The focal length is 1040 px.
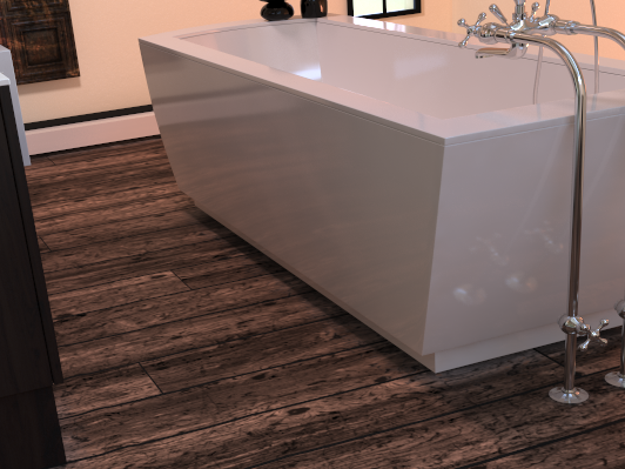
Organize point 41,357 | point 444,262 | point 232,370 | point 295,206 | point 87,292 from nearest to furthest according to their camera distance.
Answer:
point 41,357 → point 444,262 → point 232,370 → point 295,206 → point 87,292

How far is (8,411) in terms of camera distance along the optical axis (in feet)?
7.02

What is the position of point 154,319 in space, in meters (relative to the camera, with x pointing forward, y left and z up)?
(2.98, 0.46, -0.25)

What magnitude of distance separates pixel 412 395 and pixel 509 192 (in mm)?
552

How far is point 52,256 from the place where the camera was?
11.7 ft

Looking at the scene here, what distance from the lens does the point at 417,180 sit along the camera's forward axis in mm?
2218

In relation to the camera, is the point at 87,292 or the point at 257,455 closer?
the point at 257,455

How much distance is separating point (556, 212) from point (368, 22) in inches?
66.2

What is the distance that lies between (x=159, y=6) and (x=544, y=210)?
341 centimetres

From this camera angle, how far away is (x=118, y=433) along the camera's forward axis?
2358 millimetres

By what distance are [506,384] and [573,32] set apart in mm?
820

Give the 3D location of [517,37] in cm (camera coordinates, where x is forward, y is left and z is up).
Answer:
(230, -44, 42)

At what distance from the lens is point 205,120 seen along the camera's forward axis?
11.1 ft

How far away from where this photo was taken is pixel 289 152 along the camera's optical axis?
111 inches

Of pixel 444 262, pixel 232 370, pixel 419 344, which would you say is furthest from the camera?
pixel 232 370

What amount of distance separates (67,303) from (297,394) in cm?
97

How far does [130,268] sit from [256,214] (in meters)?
0.50

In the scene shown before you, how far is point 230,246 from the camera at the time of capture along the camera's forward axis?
3565 millimetres

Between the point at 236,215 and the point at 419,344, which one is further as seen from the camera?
the point at 236,215

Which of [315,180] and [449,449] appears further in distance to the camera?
[315,180]

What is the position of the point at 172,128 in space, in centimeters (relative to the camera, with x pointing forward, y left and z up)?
(376, 51, 38)

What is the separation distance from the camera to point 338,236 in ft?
8.76

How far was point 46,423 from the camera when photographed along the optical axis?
219cm
